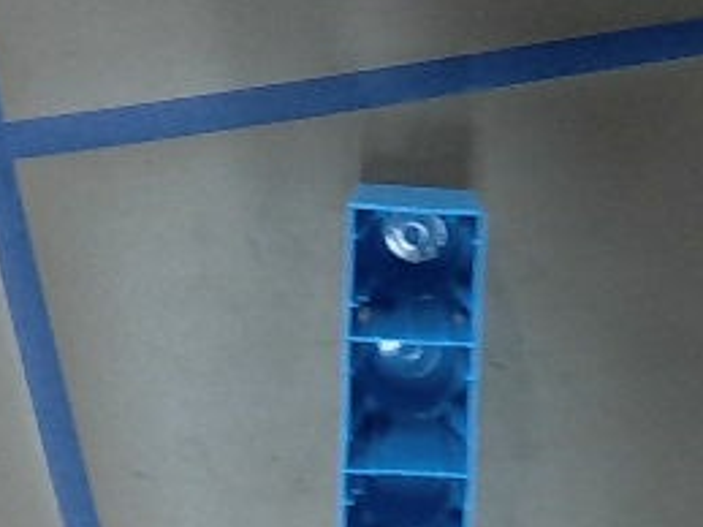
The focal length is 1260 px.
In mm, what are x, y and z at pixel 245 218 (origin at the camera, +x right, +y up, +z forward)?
(-28, 12, 343)

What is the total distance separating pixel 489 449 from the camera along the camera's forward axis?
35.3 centimetres

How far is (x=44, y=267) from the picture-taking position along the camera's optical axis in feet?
1.144

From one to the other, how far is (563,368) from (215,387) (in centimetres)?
9.6

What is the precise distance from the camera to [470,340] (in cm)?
28.8

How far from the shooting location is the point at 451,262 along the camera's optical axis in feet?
1.067

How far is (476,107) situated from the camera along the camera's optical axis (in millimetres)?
335

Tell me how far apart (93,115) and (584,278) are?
0.138 m

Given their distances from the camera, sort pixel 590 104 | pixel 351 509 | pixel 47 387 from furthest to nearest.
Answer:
pixel 47 387, pixel 590 104, pixel 351 509

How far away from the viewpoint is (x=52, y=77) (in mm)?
339

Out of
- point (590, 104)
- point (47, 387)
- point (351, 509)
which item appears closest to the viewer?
point (351, 509)

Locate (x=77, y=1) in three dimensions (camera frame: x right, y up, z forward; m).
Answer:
(-0.070, 0.068, 0.335)

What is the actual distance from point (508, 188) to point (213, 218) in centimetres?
8.0

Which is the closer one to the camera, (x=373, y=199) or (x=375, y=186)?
(x=373, y=199)

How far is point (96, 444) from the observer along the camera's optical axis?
0.358m

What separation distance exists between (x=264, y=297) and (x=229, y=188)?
1.22 inches

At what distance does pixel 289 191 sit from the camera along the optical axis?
34.1 centimetres

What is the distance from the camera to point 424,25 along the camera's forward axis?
331 millimetres

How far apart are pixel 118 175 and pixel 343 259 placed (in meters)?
0.063

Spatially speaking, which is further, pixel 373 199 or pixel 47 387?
pixel 47 387

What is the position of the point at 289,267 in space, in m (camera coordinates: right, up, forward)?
(-0.017, -0.001, 0.345)

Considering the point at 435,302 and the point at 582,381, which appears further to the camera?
the point at 582,381
